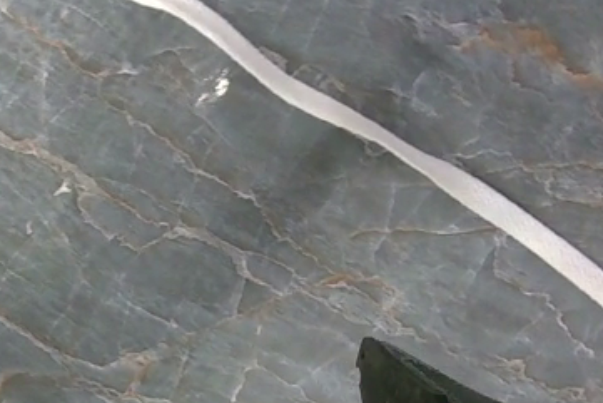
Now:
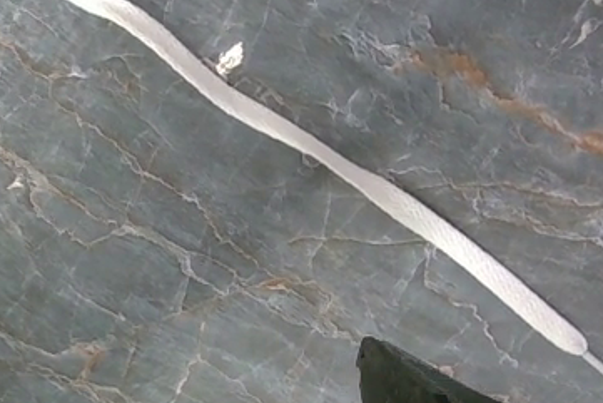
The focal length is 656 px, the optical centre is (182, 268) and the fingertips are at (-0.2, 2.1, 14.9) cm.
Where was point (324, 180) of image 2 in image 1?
[388, 169]
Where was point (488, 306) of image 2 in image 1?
[562, 294]
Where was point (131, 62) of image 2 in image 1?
[184, 56]
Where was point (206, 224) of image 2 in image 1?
[263, 222]
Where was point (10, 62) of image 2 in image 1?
[58, 62]
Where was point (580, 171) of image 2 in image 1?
out of view
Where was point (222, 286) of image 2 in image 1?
[280, 286]
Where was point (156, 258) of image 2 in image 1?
[210, 260]
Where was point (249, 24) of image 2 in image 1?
[309, 9]
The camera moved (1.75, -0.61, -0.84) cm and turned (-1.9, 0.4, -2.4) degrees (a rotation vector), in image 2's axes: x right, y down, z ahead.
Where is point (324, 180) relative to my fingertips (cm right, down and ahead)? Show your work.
Same point in image 1: (388, 169)
Lens distortion: small
With the camera's turn undone = (388, 169) rotated by (1.9, -0.4, 2.4) degrees = (388, 156)
Disparity in x = 388 - 324 = 64 px
Pixels from centre = 388 - 182 = 206 px
Depth = (focal length * move right - pixels from centre * move ahead) / disparity = (656 * 1.75 - 206 * (-0.84)) / 64 = (1148 - (-173.04)) / 64 = 1321.04 / 64 = 20.6 cm
Right of the camera = (x - centre x) * depth / focal length = (324 - 182) * 20.6 / 656 = 4.5 cm
Down from the camera = (y - centre y) * depth / focal length = (180 - 268) * 20.6 / 656 = -2.8 cm
Offset = (right, down, depth) - fingertips = (4.5, -2.8, 20.6) - (-0.2, 2.1, 14.9) = (4.7, -4.9, 5.7) cm
Is that point where the fingertips would close? no
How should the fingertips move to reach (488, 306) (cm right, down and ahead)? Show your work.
Same point in image 1: (562, 294)
Lens distortion: small
With the camera's turn undone = (562, 294) rotated by (1.9, -0.4, 2.4) degrees = (555, 288)
Disparity in x = 555 - 488 = 67 px
Pixels from centre = 555 - 182 = 373 px
Depth = (focal length * move right - pixels from centre * move ahead) / disparity = (656 * 1.75 - 373 * (-0.84)) / 67 = (1148 - (-313.32)) / 67 = 1461.32 / 67 = 21.8 cm
Right of the camera = (x - centre x) * depth / focal length = (488 - 182) * 21.8 / 656 = 10.2 cm
Down from the camera = (y - centre y) * depth / focal length = (306 - 268) * 21.8 / 656 = 1.3 cm
Offset = (right, down, depth) - fingertips = (10.2, 1.3, 21.8) - (-0.2, 2.1, 14.9) = (10.4, -0.8, 6.9) cm
Is that point where the fingertips would close? no
